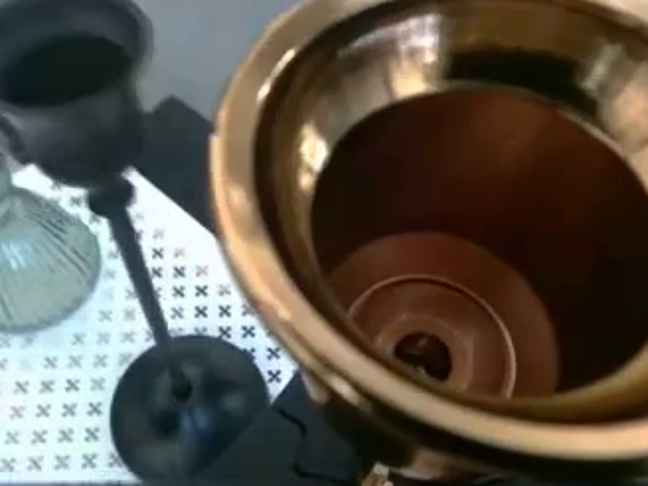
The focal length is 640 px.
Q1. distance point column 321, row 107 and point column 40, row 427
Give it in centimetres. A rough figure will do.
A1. Approximately 24 centimetres.

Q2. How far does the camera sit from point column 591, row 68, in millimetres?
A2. Approximately 95 millimetres.

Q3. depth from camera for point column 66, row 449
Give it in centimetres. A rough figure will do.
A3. The camera is 27 centimetres from point column 66, row 449.

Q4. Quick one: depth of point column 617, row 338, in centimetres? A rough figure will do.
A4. Around 9 centimetres.

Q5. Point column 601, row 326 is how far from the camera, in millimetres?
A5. I'd say 97 millimetres.

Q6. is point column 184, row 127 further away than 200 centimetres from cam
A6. No

